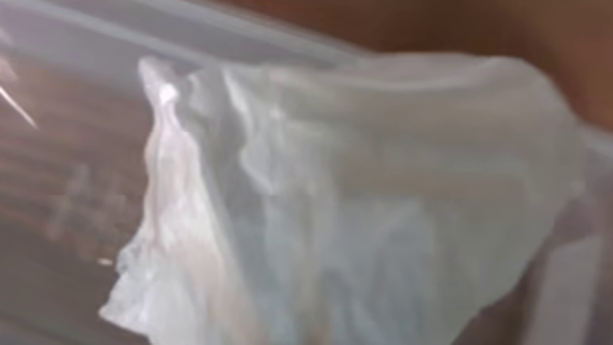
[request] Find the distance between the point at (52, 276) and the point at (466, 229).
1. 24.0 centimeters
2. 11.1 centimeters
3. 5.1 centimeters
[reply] 1
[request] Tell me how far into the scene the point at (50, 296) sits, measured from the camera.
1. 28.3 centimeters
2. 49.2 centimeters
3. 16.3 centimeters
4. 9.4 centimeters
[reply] 1
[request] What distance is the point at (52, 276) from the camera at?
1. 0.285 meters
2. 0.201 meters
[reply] 1
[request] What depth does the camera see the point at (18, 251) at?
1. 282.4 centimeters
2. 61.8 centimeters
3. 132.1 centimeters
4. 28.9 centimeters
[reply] 4
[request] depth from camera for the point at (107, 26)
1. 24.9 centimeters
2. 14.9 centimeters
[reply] 1
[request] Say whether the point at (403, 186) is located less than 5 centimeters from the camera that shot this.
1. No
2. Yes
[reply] 1
